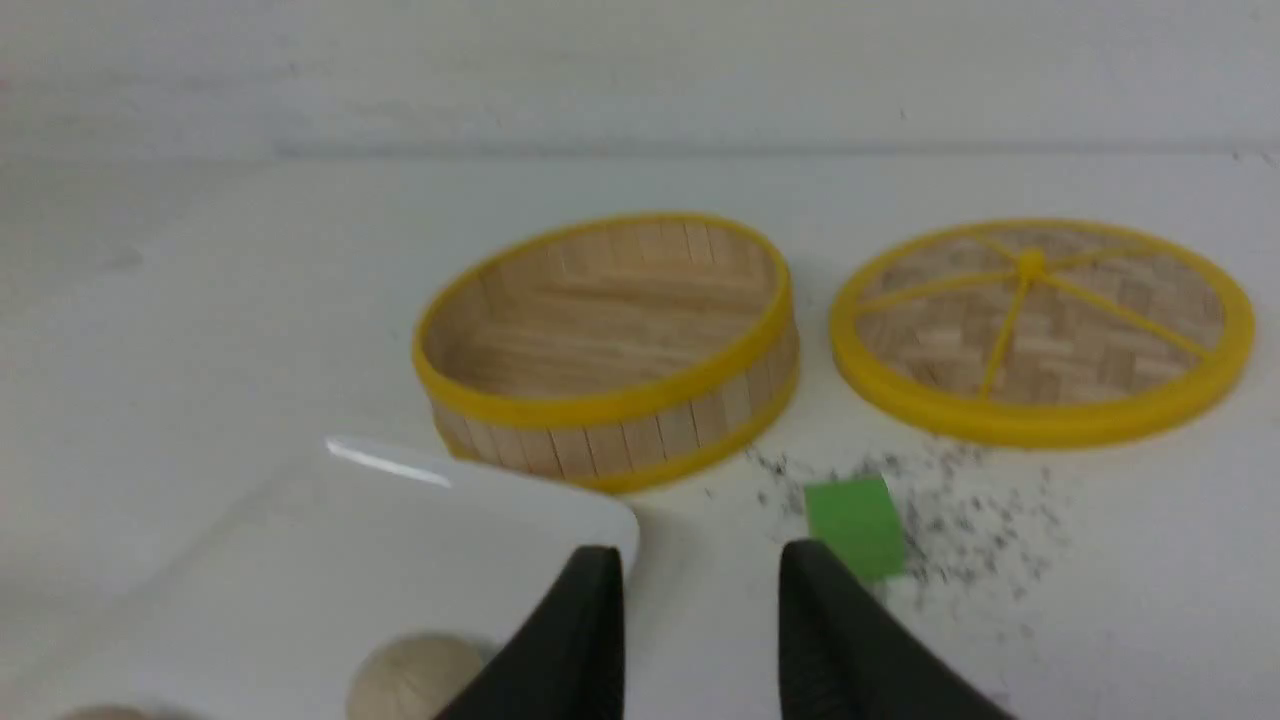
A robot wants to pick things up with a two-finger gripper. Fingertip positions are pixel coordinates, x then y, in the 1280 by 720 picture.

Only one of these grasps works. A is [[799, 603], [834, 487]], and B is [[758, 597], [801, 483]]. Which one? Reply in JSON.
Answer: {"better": "A", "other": "slips"}

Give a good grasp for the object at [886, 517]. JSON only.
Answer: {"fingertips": [[788, 553], [920, 537]]}

